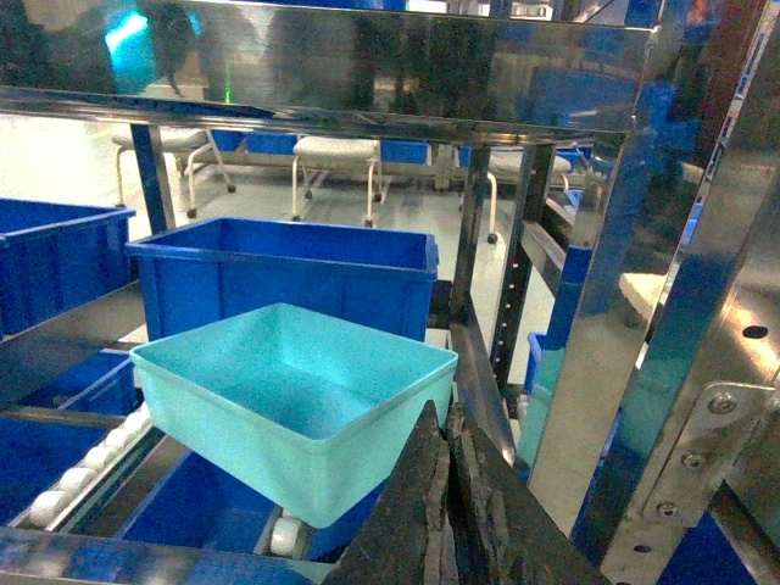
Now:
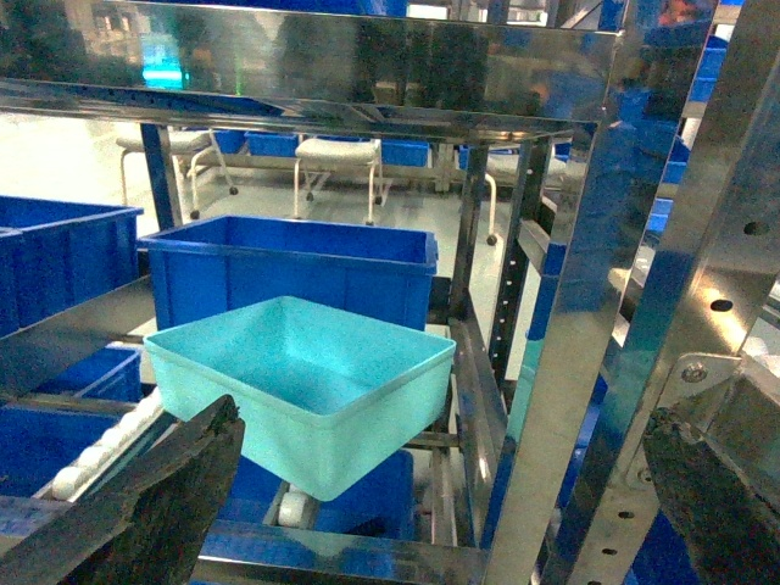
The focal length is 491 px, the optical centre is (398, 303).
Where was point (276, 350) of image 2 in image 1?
[269, 360]
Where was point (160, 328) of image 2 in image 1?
[150, 337]
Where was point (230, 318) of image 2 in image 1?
[222, 328]
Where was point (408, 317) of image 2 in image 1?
[408, 326]
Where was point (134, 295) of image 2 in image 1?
[124, 301]
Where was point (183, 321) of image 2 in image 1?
[173, 330]
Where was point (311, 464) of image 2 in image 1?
[305, 489]
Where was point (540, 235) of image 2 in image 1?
[544, 239]
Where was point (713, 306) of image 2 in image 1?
[746, 332]
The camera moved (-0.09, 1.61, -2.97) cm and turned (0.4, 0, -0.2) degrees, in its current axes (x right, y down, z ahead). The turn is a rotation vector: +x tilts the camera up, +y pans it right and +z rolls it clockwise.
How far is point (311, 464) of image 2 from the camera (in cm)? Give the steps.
Match in image 1: (305, 489)
Lens distortion: small
With the camera's turn undone = (305, 489) rotated by (-0.4, 0, 0.2) degrees = (304, 493)
Disparity in y = 493 − 464 = 29 px
Pixels from centre = 493 − 303 = 190 px
Depth = (focal length × move down − pixels from centre × move ahead) / disparity = (491 × 1.61 − 190 × (-2.97)) / 29 = (790.51 − (-564.3)) / 29 = 1354.81 / 29 = 46.7 cm
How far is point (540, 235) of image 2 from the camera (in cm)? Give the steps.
Match in image 1: (544, 239)
Lens distortion: small
With the camera's turn undone = (544, 239) rotated by (-0.4, 0, 0.2) degrees = (544, 243)
Disparity in y = 243 − 235 = 8 px, too small to triangulate
Depth ≈ 86.9 cm
